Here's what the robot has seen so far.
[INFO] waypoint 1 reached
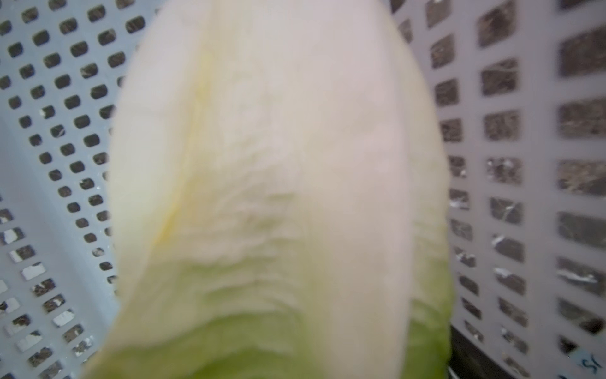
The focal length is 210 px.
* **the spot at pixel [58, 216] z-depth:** 13 centimetres
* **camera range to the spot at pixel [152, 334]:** 7 centimetres
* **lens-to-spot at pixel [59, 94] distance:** 11 centimetres
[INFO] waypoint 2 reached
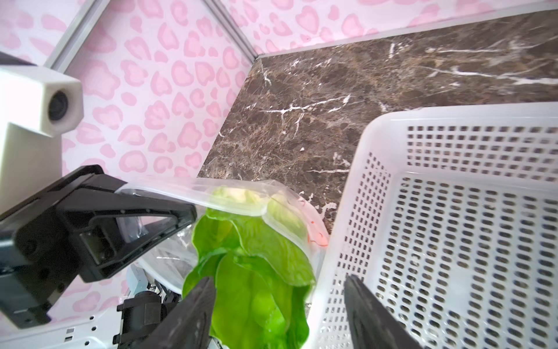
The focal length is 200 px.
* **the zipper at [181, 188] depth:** 16 centimetres
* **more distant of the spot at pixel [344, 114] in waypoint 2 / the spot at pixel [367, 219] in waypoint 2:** the spot at pixel [344, 114] in waypoint 2
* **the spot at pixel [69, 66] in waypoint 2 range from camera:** 46 centimetres
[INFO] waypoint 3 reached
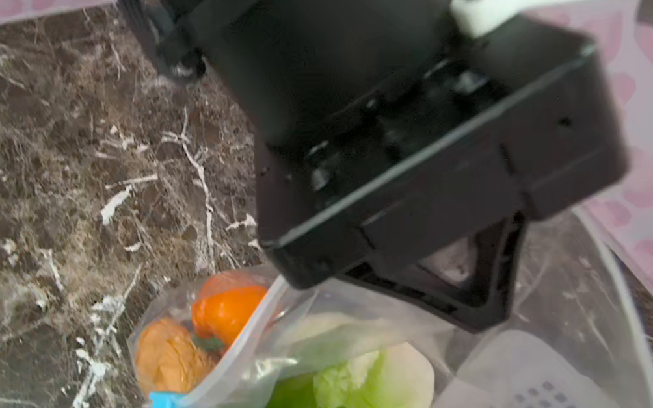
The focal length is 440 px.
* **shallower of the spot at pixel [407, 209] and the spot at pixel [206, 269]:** the spot at pixel [407, 209]
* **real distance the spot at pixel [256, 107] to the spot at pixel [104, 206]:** 38 centimetres
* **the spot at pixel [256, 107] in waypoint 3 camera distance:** 10 centimetres
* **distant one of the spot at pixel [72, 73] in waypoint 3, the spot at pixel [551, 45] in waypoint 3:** the spot at pixel [72, 73] in waypoint 3
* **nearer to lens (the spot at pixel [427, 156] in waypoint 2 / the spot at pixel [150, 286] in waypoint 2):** the spot at pixel [427, 156] in waypoint 2
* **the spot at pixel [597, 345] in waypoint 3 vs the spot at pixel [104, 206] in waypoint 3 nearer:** the spot at pixel [104, 206] in waypoint 3
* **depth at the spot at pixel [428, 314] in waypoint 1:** 8 centimetres
